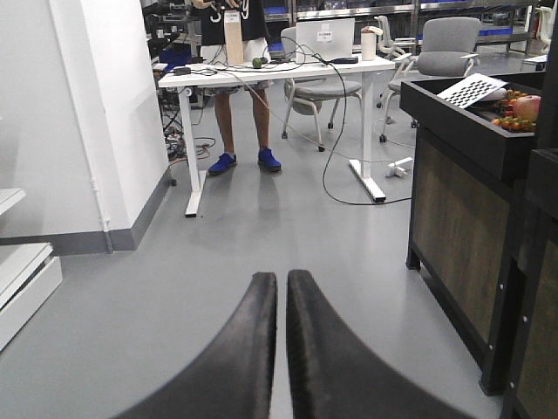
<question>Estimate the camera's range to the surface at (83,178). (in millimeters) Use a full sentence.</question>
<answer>The z-distance from the camera to the surface at (83,178) is 1934 mm.</answer>
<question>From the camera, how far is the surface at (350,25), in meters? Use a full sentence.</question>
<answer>The surface at (350,25) appears at a camera distance of 2.31 m.</answer>
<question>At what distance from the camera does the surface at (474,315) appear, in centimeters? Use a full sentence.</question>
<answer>From the viewpoint of this photo, the surface at (474,315) is 127 cm away.</answer>
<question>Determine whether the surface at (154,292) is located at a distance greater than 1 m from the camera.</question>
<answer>yep</answer>
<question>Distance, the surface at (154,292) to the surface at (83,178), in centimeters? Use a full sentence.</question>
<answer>The surface at (83,178) lies at a distance from the surface at (154,292) of about 63 cm.</answer>
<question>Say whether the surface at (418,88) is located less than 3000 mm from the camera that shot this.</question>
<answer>yep</answer>
